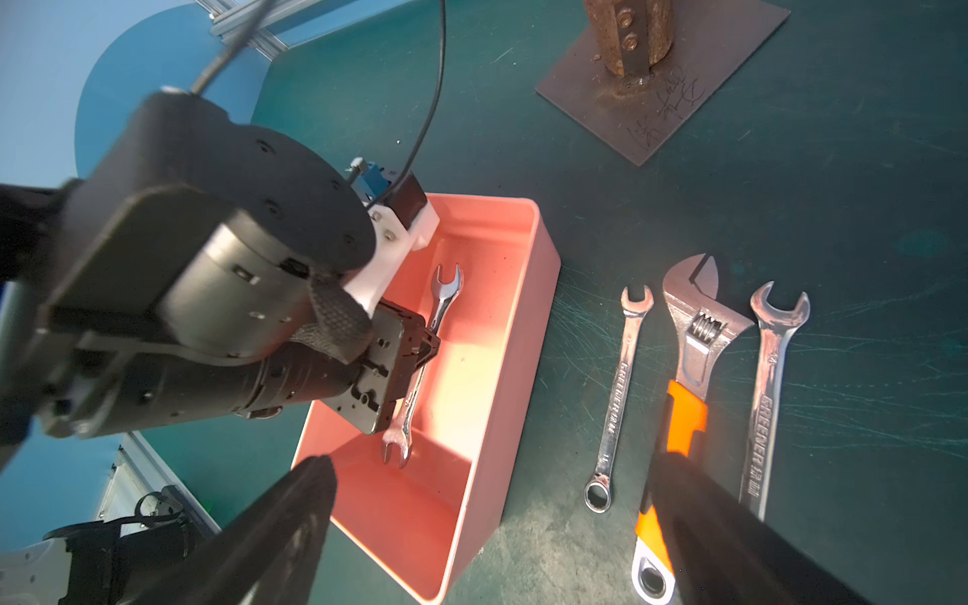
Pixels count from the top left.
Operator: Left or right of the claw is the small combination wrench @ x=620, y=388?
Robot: right
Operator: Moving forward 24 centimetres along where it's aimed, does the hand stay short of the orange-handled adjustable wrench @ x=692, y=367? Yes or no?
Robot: no
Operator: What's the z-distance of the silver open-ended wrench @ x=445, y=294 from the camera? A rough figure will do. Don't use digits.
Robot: thirty-four centimetres
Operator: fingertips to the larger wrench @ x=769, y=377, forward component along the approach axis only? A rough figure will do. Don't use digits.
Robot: ten centimetres
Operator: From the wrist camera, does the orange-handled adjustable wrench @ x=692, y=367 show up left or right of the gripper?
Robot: right
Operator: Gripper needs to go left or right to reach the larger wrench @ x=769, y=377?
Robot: right
